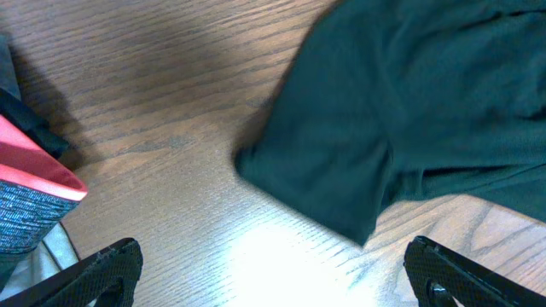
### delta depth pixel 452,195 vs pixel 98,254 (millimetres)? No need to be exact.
215 millimeters.

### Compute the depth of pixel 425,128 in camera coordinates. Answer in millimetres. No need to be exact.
289 millimeters.

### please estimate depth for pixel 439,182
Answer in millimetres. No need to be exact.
283 millimeters.

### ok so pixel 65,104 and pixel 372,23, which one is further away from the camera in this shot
Pixel 372,23.

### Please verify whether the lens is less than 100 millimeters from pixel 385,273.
No.

